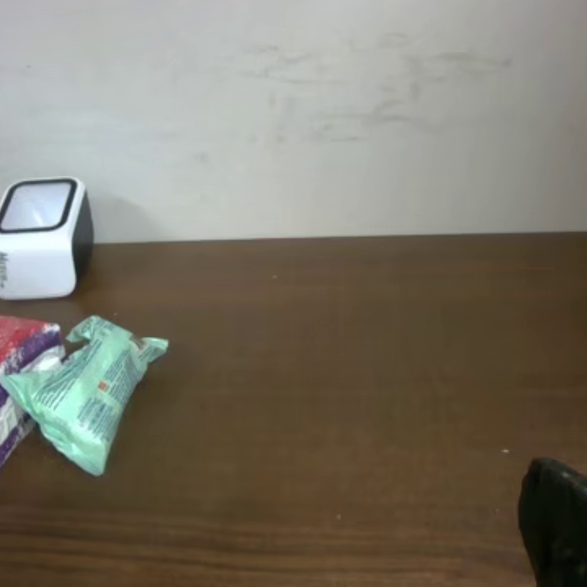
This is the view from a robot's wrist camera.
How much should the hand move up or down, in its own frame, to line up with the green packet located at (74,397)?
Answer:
12.6 cm down
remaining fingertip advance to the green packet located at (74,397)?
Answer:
20.1 cm
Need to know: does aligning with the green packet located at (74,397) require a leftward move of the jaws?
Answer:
yes
